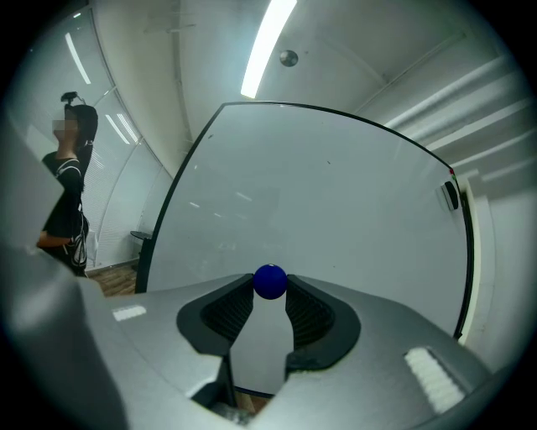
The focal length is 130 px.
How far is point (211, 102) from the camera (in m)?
1.794
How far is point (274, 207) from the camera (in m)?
0.275
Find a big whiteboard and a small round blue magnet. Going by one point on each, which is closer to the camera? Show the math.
Big whiteboard: pixel (336, 201), depth ≈ 27.0 cm
Small round blue magnet: pixel (270, 281), depth ≈ 10.9 cm
Comparison: 10.9 < 27.0
Closer: small round blue magnet
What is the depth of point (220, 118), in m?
0.385
